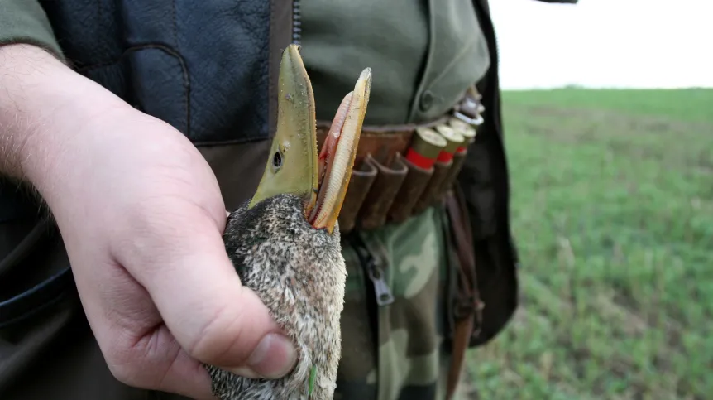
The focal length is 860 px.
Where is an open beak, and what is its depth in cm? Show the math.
Location: (303, 144)
Edge pixels: (298, 48), (309, 222)
Apparent size = √((309 - 298)² + (222 - 48)²) = 174 px
True size ≈ 6.0 cm
Depth = focal length · true size / apparent size = 860 · 6.0 / 174 = 29.7 cm
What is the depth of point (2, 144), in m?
0.311
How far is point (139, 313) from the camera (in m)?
0.289
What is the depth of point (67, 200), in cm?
28.6
